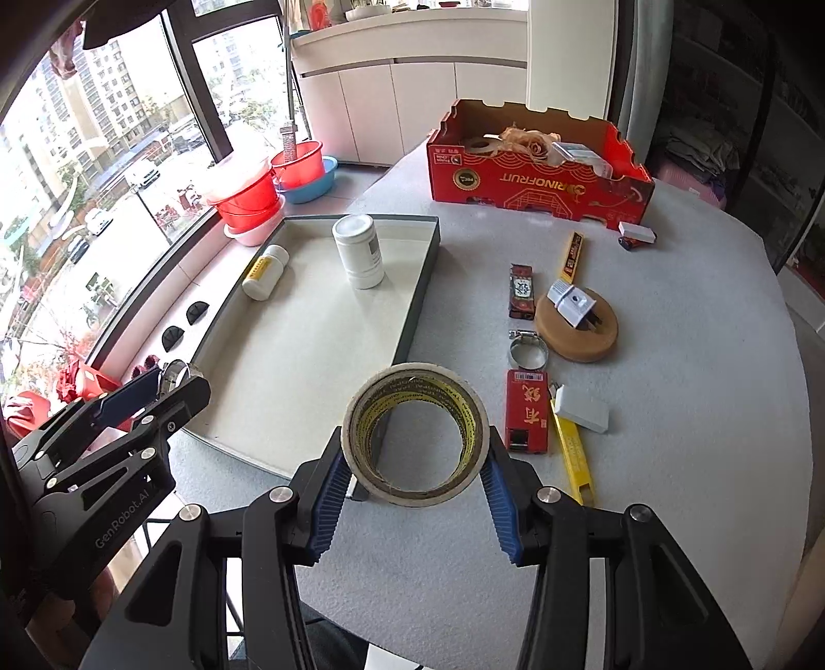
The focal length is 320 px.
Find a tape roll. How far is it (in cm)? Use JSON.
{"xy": [405, 382], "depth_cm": 11.2}
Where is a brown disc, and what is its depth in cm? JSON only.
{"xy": [588, 345], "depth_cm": 24.7}
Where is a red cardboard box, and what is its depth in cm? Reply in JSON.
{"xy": [508, 180], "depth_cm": 33.8}
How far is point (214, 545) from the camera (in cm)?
5.9
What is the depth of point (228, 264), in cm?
125.2
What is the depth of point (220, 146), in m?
1.060
